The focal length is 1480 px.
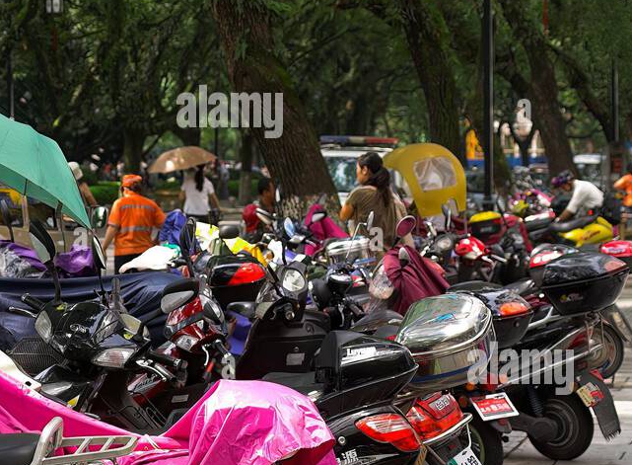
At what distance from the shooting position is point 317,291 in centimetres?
810

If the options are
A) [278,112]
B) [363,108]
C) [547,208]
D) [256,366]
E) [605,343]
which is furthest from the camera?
[363,108]

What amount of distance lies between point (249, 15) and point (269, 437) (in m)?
10.4

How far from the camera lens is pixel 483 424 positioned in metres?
7.80

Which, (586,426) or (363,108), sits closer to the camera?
(586,426)

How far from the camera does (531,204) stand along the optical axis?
18932 mm

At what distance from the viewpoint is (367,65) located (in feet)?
152

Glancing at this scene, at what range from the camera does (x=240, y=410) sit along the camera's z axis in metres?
4.97

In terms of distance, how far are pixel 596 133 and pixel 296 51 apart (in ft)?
104

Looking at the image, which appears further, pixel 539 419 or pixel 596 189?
pixel 596 189

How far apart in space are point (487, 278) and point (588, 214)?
20.3 ft

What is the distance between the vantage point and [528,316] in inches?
331

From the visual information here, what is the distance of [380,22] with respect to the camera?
2850 centimetres

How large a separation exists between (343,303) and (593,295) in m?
1.96

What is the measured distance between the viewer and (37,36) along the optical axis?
115ft

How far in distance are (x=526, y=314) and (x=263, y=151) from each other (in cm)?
727

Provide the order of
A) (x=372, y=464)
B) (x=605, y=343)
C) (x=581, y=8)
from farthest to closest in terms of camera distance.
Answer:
(x=581, y=8), (x=605, y=343), (x=372, y=464)

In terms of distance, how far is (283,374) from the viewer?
7.09 meters

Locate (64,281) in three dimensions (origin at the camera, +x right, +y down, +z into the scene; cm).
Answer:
(-141, 28, 825)

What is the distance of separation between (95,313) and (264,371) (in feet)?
4.89

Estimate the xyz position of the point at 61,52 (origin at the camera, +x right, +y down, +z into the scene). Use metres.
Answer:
(-6.36, -4.48, 36.48)

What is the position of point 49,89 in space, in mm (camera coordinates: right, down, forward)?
(-6480, -3475, 35553)

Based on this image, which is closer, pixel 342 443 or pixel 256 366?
pixel 342 443
